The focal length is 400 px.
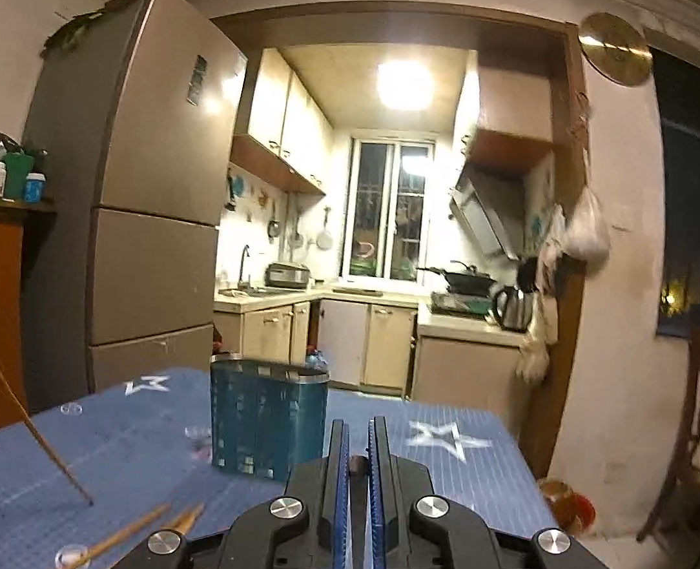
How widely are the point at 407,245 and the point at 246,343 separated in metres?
2.186

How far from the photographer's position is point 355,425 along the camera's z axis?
2.101 ft

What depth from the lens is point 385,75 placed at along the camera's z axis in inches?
96.35

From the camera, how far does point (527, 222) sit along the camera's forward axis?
6.752ft

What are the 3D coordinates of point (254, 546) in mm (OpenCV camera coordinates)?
(-18, 47, 59)

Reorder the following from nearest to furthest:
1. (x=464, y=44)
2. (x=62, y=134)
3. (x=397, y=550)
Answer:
(x=397, y=550), (x=62, y=134), (x=464, y=44)

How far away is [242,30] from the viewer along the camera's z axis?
154.1cm

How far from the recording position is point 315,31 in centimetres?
155.0

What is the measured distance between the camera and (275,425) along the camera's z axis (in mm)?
431

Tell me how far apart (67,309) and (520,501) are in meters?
1.092

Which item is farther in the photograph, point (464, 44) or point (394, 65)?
point (394, 65)

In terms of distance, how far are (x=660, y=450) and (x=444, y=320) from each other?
1.198 m

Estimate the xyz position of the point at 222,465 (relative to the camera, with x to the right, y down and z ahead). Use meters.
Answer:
(-0.163, 0.225, 0.447)

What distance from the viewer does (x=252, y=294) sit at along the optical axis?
2.335 metres

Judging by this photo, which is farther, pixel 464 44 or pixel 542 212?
pixel 542 212

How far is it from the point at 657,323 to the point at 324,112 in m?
2.921

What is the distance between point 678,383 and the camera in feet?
3.816

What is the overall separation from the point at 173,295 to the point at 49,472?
2.760 ft

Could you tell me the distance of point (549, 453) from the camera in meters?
1.277

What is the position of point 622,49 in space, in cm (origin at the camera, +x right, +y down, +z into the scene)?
(110.9, -101.9, 115.0)

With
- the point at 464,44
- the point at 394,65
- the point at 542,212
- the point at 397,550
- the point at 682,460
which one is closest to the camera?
the point at 397,550

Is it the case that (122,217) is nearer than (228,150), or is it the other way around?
(122,217)

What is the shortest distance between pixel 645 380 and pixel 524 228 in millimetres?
1146
